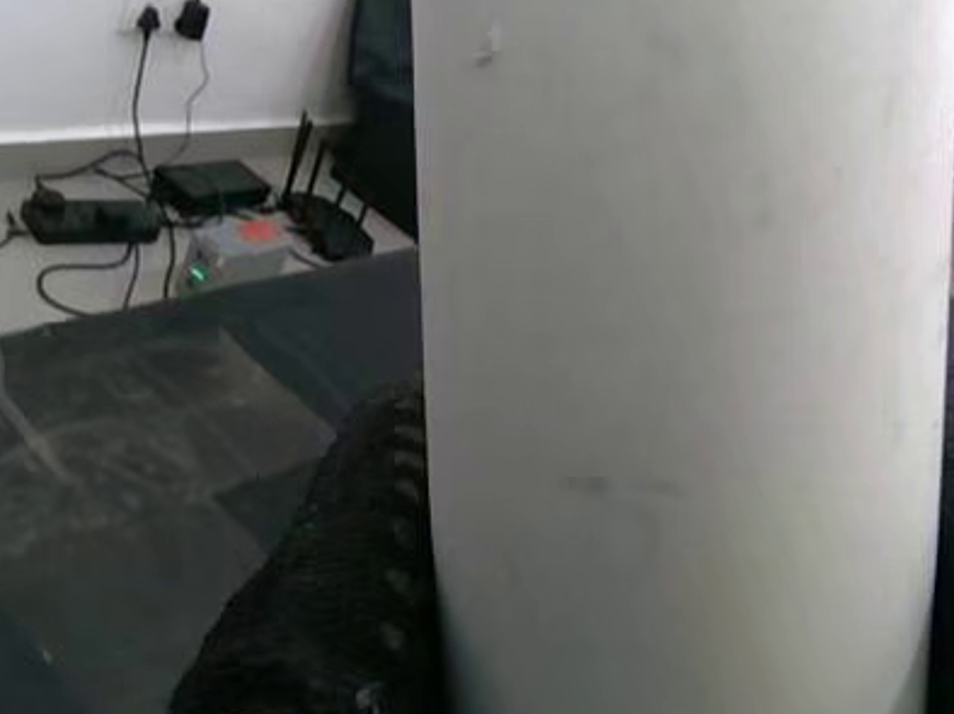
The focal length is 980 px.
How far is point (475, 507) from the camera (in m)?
0.06
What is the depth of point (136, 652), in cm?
20.6
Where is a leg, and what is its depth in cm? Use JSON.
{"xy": [676, 340], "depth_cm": 5.5}
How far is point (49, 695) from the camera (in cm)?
19.1
